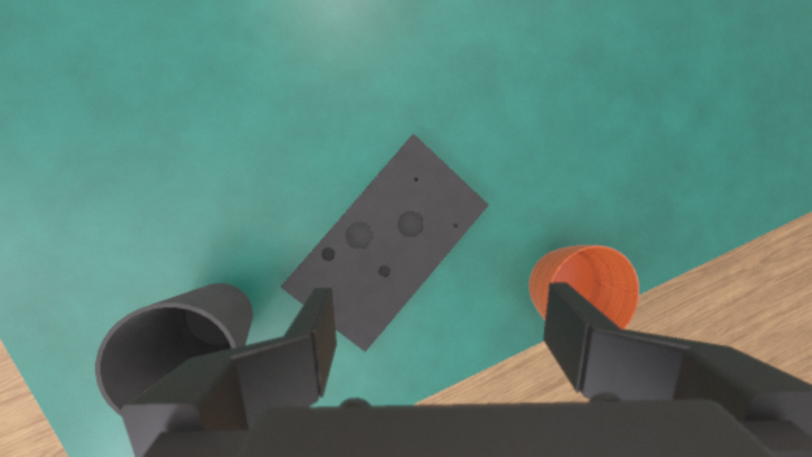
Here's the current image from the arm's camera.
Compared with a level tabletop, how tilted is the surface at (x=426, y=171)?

~0 deg

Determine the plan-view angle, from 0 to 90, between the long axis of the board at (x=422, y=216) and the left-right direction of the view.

~49 deg

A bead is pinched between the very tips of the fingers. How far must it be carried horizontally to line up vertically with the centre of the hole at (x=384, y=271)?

~0.049 m

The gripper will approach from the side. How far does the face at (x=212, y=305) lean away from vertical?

~7 deg

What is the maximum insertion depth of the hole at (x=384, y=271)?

~0.005 m

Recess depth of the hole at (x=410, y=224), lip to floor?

~0.006 m

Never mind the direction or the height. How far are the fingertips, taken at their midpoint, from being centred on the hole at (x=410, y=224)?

~0.047 m

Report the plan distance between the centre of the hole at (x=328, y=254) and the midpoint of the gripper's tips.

~0.044 m

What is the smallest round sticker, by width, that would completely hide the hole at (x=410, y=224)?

~0.028 m

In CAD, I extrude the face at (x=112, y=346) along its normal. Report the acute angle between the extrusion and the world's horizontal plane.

~8 deg

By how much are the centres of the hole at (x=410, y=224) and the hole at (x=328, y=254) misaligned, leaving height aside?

~0.087 m

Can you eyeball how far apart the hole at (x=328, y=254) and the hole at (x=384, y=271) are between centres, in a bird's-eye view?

~0.058 m

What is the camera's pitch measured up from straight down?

~13 deg

